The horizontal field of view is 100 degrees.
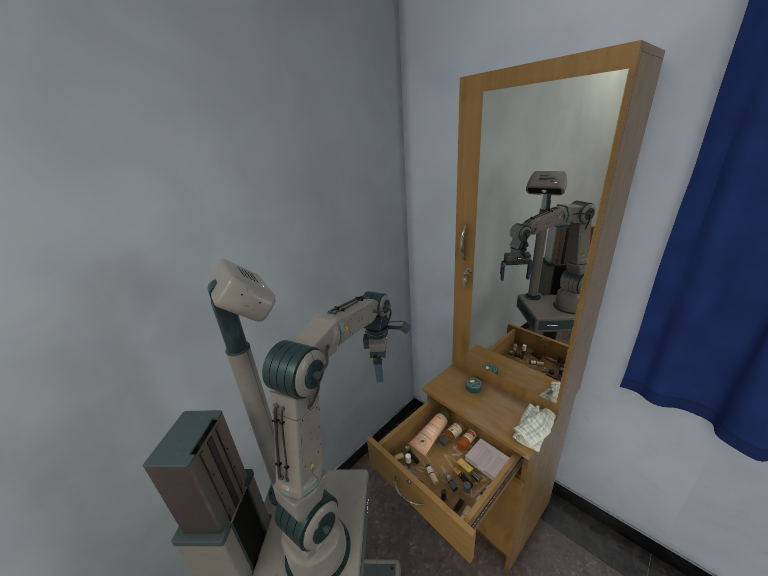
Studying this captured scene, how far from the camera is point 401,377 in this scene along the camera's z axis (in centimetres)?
200.9

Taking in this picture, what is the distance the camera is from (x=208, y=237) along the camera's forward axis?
0.990m

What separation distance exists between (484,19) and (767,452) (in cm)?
157.0

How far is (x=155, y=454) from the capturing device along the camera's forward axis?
613 mm

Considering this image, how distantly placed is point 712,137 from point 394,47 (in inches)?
44.22

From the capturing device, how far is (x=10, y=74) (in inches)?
25.40

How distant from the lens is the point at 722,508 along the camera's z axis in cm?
113.9

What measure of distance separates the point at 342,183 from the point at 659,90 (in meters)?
1.024

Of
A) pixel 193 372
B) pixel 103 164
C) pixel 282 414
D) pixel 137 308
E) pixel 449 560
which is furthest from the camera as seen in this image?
pixel 449 560

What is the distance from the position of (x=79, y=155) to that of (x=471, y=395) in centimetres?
138.0

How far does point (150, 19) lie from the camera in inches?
30.45

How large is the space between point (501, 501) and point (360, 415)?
0.830 metres

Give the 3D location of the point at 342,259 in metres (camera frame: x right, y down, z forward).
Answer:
(-0.182, -0.125, 1.410)

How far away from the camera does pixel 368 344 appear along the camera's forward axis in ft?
3.196

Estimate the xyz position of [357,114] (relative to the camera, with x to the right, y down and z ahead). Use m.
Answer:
(-0.105, -0.690, 1.276)

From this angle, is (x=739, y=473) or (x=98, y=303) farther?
(x=739, y=473)

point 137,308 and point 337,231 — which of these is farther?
point 337,231

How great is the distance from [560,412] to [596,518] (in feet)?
2.717

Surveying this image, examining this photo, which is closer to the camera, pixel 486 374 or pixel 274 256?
pixel 274 256

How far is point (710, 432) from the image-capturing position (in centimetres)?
108.1

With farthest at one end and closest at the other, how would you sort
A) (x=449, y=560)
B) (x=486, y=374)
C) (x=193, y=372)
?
(x=449, y=560) > (x=486, y=374) > (x=193, y=372)

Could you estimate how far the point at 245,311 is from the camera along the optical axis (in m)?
0.629

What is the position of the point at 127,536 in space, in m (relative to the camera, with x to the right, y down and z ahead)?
(-0.830, 0.804, 1.038)
